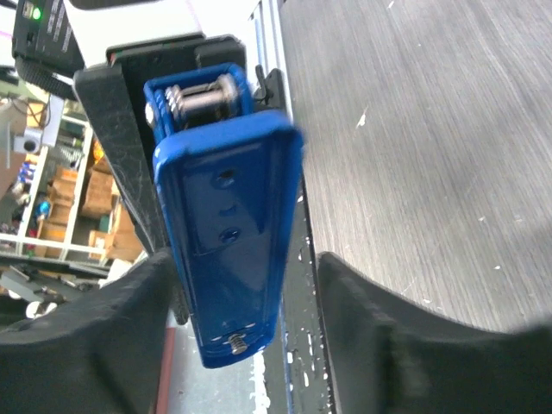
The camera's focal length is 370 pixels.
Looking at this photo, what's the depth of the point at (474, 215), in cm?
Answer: 26.8 cm
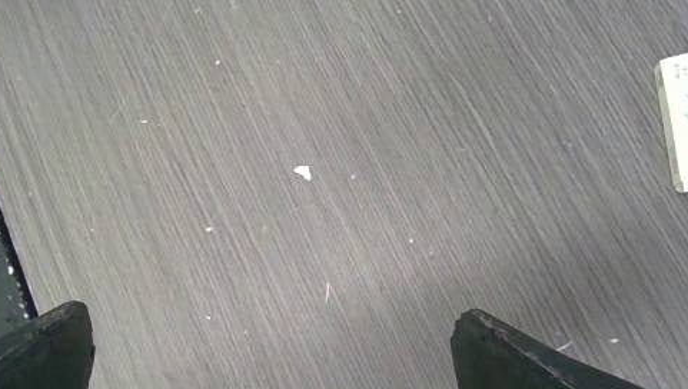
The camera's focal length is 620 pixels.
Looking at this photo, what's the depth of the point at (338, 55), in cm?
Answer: 33.8 cm
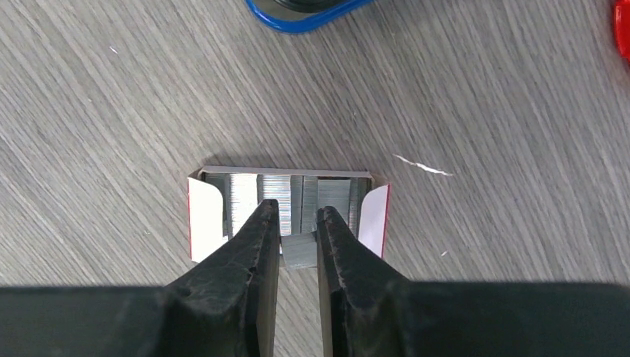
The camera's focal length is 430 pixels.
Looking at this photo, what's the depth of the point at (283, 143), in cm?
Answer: 17.0 cm
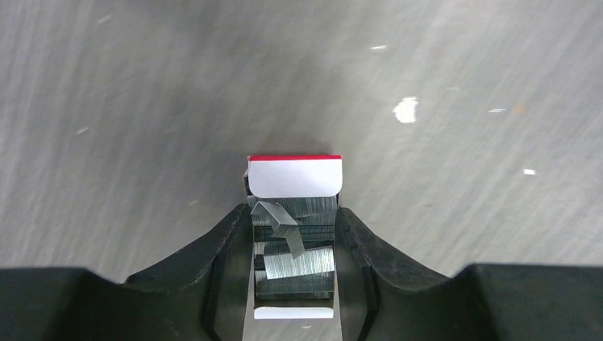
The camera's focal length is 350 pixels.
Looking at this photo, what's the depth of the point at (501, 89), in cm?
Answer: 13.9 cm
